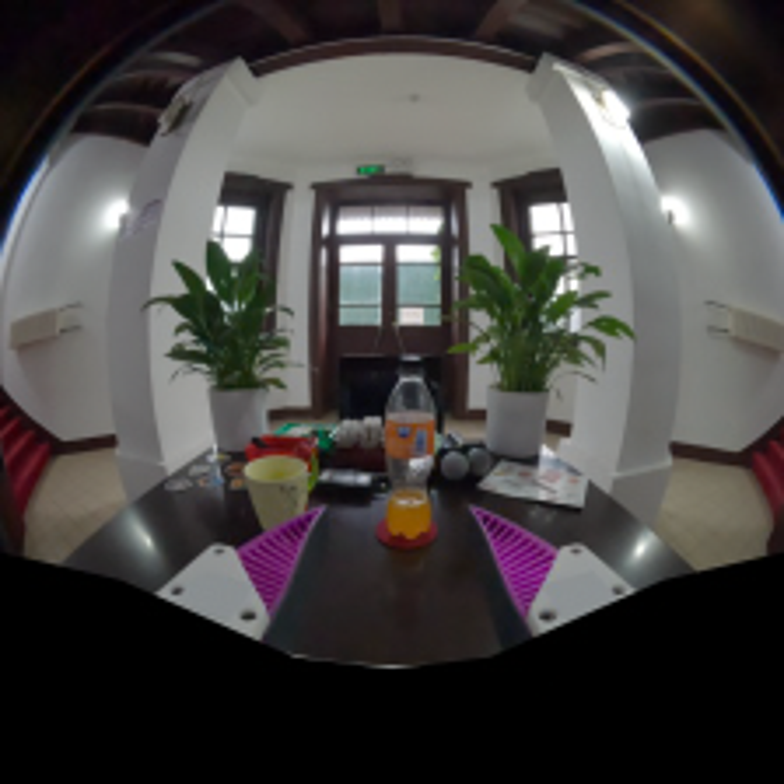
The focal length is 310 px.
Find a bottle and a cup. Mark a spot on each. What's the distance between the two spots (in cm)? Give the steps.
Bottle: pixel (411, 428), depth ~ 35.2 cm
Cup: pixel (274, 484), depth ~ 36.1 cm
Gap in the image plane ~ 19.0 cm
Depth gap = 36.1 - 35.2 = 0.9 cm
Distance = sqrt(gap in the image plane**2 + depth gap**2) = sqrt(19.0**2 + 0.9**2) = 19.0 cm
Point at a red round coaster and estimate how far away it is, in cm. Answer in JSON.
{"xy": [397, 544], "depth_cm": 37.3}
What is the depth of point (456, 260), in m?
3.39
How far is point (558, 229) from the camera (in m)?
2.71
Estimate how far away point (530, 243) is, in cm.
310.3
